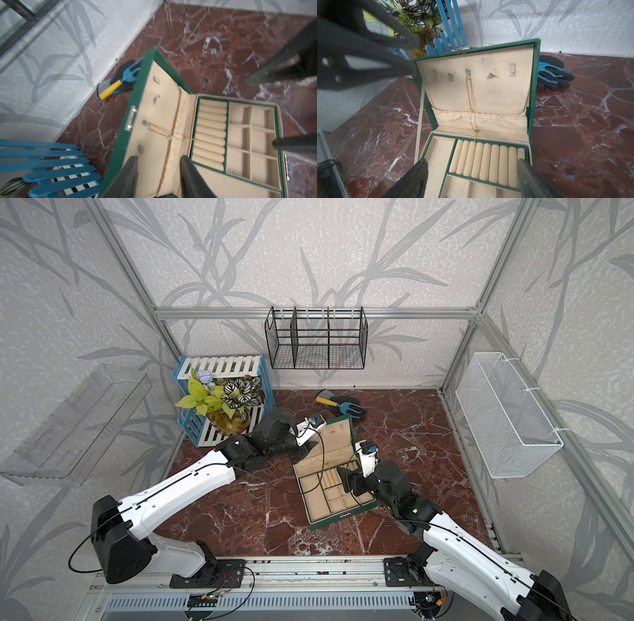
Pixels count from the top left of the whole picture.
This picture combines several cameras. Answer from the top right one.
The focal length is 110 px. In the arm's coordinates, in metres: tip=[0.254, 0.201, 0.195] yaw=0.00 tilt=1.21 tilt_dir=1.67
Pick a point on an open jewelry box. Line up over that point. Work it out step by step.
Open jewelry box: at (535, 86)
Where the gripper would land: (491, 186)
Gap right in the picture ≈ 0.095 m
Gap up in the picture ≈ 0.113 m
Picture right, in the arm's axes = (cos(yaw), sin(yaw)) = (cos(0.00), sin(0.00)) = (1.000, 0.000)
Picture up, in the arm's axes = (-sin(yaw), cos(yaw)) = (0.000, 1.000)
Move = gap right * picture right + gap up * picture up = 0.095 * (1.000, 0.000) + 0.113 * (0.000, 1.000) = (0.095, 0.113) m
New position = tip + move = (0.254, 0.201) + (0.095, 0.113) = (0.349, 0.314) m
Length of the move = sqrt(0.095^2 + 0.113^2) = 0.148 m
Already lined up (within 0.02 m)? 0.148 >= 0.02, so no
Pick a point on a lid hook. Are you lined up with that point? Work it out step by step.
Lid hook: at (467, 73)
Where the gripper would land: (491, 186)
Gap right in the picture ≈ -0.015 m
Gap up in the picture ≈ 0.149 m
Picture right, in the arm's axes = (cos(yaw), sin(yaw)) = (cos(0.00), sin(0.00)) = (1.000, 0.000)
Picture up, in the arm's axes = (-sin(yaw), cos(yaw)) = (0.000, 1.000)
Move = gap right * picture right + gap up * picture up = -0.015 * (1.000, 0.000) + 0.149 * (0.000, 1.000) = (-0.015, 0.149) m
New position = tip + move = (0.254, 0.201) + (-0.015, 0.149) = (0.239, 0.350) m
Length of the move = sqrt((-0.015)^2 + 0.149^2) = 0.150 m
Lined up (within 0.02 m)? 0.150 >= 0.02, so no
